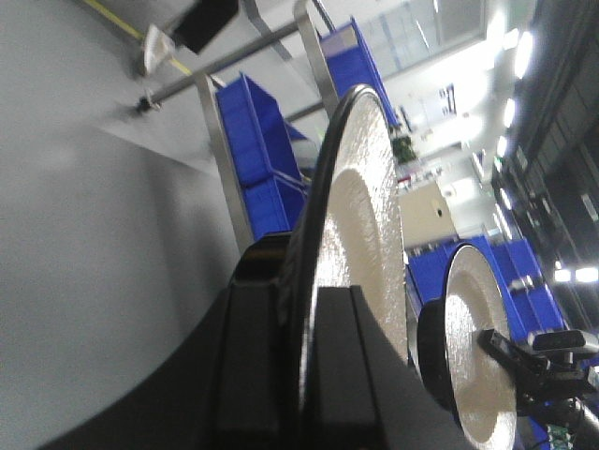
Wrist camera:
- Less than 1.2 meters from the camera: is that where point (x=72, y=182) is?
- Nope.
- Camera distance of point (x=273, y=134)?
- 2.10 meters.
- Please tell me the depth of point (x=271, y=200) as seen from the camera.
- 1.70 meters.
